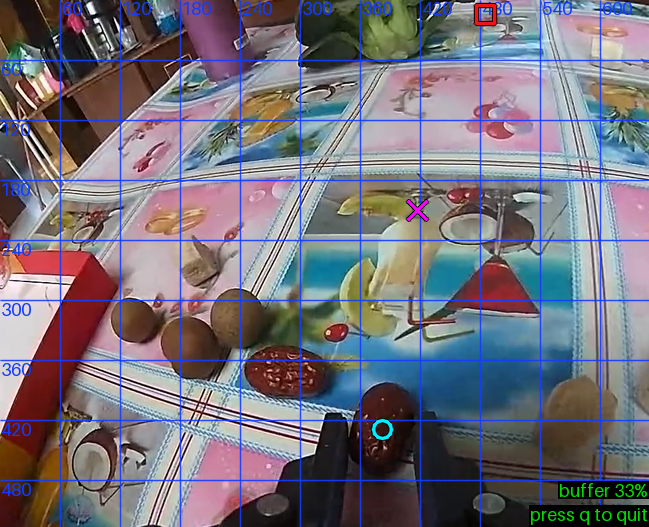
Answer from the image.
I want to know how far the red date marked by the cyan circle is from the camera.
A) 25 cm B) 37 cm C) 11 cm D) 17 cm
C
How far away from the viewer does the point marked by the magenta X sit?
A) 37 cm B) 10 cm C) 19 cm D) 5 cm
C
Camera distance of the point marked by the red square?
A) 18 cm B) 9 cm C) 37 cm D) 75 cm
C
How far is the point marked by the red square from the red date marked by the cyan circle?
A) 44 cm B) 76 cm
A
